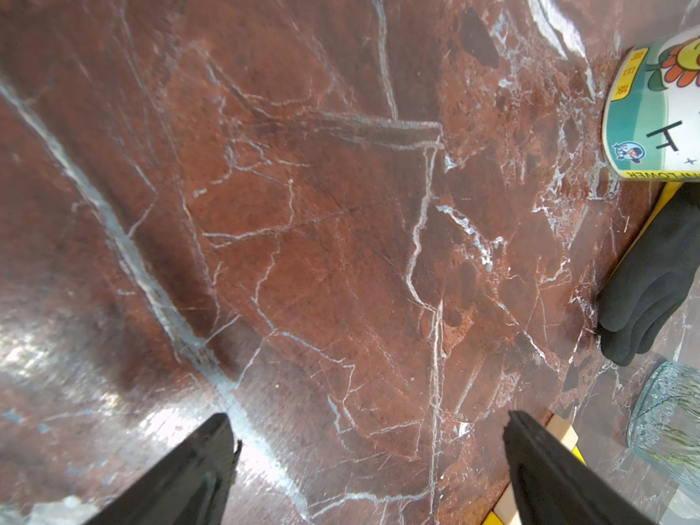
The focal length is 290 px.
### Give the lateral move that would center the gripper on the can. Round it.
7 in right.

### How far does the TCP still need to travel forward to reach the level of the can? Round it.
4 in in the pointing direction.

